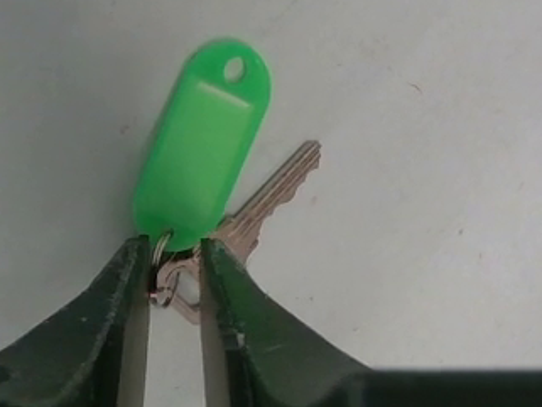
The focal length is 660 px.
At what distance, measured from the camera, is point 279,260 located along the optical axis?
0.175 m

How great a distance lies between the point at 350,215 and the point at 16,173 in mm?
90

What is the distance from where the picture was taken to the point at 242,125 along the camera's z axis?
0.493 feet

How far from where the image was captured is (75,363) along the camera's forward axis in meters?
0.079

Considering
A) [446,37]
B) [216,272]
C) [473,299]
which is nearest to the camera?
[216,272]

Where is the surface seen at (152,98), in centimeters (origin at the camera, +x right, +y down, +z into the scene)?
(-2.5, -2.3, 14.0)

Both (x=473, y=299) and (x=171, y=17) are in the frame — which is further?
(x=473, y=299)

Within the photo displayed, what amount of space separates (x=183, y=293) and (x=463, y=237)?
0.093m

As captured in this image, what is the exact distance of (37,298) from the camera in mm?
142

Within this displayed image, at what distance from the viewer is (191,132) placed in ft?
0.475

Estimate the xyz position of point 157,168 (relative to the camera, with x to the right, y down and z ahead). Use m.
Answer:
(-0.025, -0.008, 0.144)

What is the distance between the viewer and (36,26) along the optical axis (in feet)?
0.398

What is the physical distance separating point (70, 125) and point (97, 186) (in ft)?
0.050

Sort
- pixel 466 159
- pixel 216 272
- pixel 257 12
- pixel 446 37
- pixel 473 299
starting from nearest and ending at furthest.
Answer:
pixel 216 272, pixel 257 12, pixel 446 37, pixel 466 159, pixel 473 299

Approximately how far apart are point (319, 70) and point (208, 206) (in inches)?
1.67

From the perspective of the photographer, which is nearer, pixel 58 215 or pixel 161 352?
pixel 58 215

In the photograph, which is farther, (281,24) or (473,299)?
(473,299)

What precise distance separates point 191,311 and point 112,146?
0.161 feet

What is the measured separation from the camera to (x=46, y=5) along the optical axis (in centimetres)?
12.1

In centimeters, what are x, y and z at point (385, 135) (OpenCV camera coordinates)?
(3.0, -1.8, 17.9)

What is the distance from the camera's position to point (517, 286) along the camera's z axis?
0.763 feet

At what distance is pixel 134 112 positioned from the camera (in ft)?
0.454
